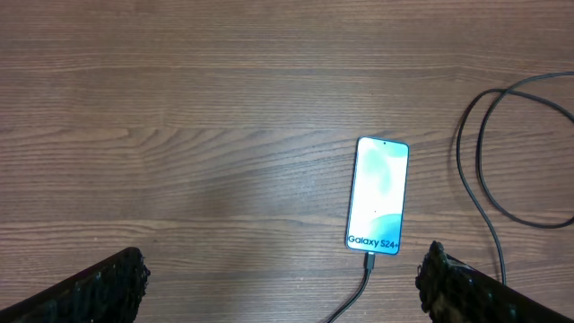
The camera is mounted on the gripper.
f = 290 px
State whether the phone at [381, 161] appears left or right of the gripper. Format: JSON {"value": "right"}
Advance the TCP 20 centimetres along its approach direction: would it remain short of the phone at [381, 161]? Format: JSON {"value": true}
